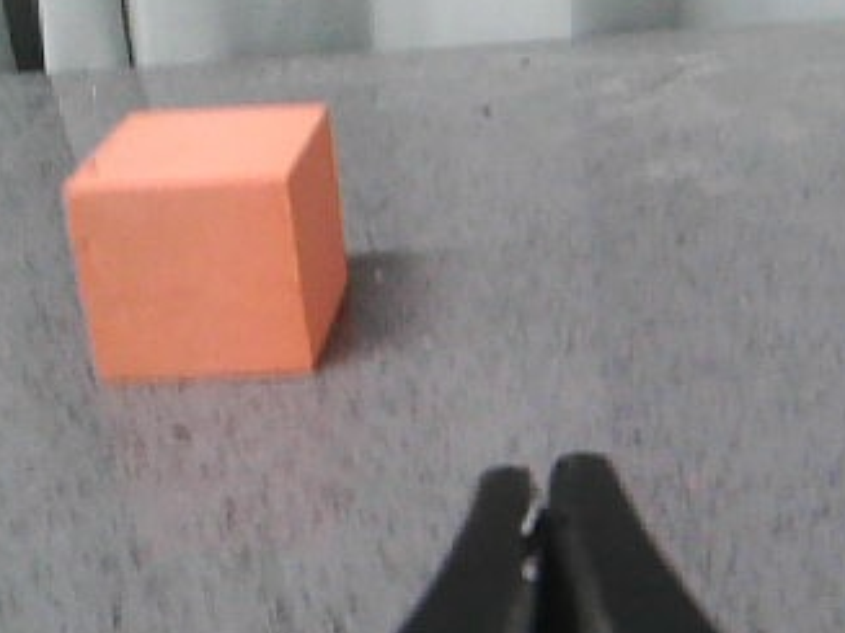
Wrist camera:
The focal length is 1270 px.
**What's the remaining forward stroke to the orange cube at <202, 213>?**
22.1 centimeters

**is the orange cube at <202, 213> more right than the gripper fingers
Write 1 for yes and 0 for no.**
0

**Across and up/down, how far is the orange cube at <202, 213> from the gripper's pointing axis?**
left by 9.6 centimeters; down by 5.0 centimeters

